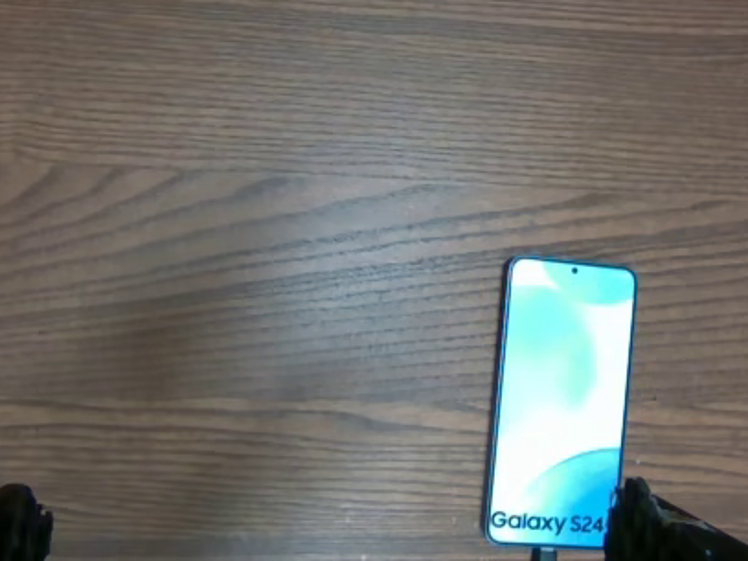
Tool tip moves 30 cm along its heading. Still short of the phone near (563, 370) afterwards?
no
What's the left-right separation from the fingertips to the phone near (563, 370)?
right 127 mm
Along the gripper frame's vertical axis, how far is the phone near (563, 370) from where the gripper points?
down 104 mm
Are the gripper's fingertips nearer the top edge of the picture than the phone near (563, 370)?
no
